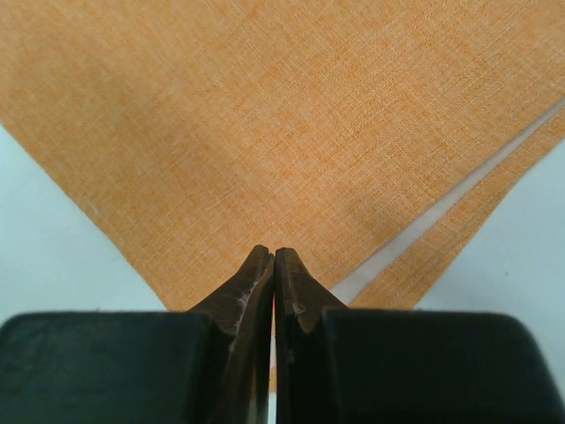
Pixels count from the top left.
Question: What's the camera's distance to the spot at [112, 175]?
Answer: Looks like 281 millimetres.

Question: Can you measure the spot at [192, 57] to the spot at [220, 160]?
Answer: Somewhere around 81 millimetres.

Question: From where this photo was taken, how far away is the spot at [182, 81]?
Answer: Around 267 millimetres.

